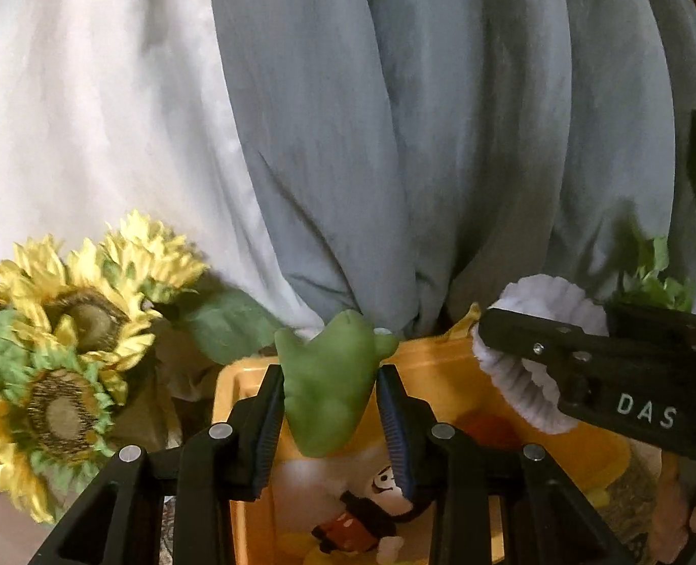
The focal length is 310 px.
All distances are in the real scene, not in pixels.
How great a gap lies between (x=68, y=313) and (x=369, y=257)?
25.8 centimetres

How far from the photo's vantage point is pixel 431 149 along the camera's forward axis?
0.252m

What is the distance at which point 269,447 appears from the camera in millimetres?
82

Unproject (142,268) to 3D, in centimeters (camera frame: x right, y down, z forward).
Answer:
(-13.0, -1.0, 16.6)

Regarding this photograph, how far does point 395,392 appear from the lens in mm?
99

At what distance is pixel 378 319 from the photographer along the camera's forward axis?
0.345 meters

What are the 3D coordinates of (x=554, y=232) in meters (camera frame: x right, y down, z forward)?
(0.283, -0.071, 0.353)

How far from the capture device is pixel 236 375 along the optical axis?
22.7 cm

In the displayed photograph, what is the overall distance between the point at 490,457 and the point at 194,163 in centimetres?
28.9

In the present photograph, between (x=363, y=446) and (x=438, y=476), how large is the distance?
0.264m

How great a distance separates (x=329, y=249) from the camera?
0.340 meters

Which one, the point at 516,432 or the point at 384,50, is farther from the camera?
the point at 516,432

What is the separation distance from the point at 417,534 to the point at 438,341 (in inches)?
7.25

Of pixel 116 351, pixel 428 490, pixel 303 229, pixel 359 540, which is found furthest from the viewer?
pixel 303 229

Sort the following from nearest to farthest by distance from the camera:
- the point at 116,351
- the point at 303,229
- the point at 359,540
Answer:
the point at 116,351 → the point at 359,540 → the point at 303,229

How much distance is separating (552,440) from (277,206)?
371 mm

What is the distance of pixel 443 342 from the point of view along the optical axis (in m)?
0.270

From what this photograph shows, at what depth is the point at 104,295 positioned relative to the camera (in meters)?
0.154

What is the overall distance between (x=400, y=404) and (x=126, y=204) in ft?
0.977

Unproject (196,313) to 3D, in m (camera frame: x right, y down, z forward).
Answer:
(-0.126, 0.025, 0.238)

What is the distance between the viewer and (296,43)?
0.191 m

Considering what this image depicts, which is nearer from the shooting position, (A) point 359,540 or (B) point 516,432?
(A) point 359,540
